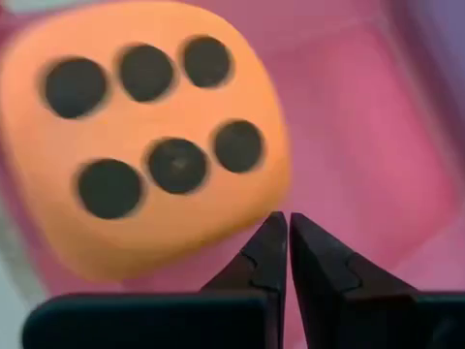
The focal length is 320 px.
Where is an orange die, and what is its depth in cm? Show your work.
Position in the image: (137, 108)
Endpoints: (15, 179), (268, 74)
Span in pixels = √((268 − 15)² + (179 − 74)²) = 274 px
Real span ≈ 7.7 cm
Distance from the camera = focal length × real span / span in pixels = 320 × 7.7 / 274 = 9.0 cm
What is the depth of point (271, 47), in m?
0.201
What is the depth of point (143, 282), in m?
0.150
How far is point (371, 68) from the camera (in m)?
0.228
